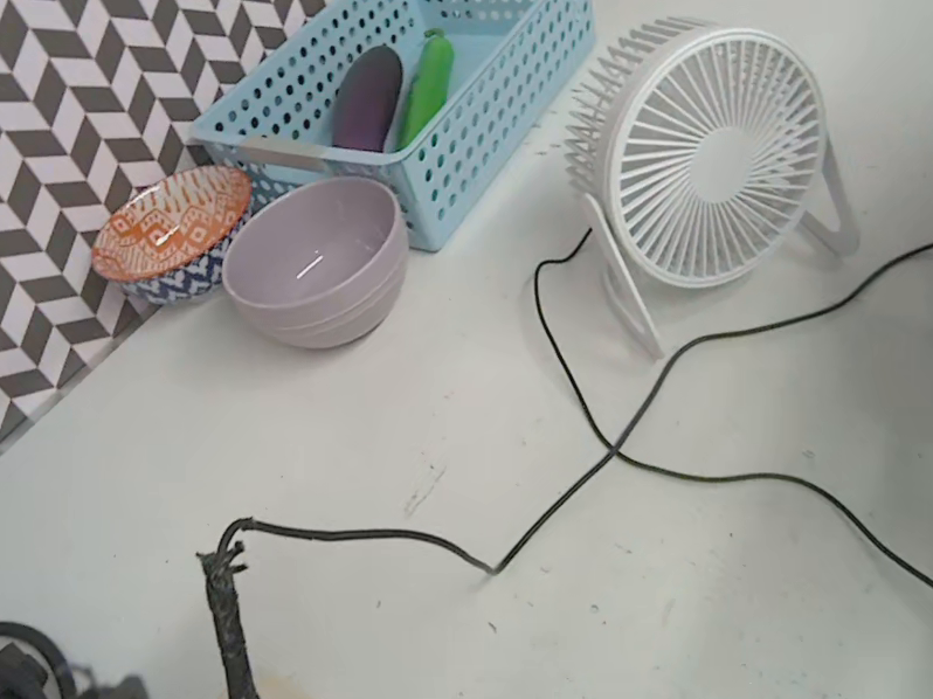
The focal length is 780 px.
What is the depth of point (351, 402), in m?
0.46
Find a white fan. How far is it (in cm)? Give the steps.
Position in the image: (702, 139)
Endpoints: (660, 20), (738, 276)
Apparent size = √((738 - 660)² + (276 - 20)²) = 268 px
Real size ≈ 13.4 cm
Depth = focal length · real size / apparent size = 780 · 13.4 / 268 = 39.0 cm
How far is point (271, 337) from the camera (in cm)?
47.6
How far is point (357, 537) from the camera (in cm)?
36.8
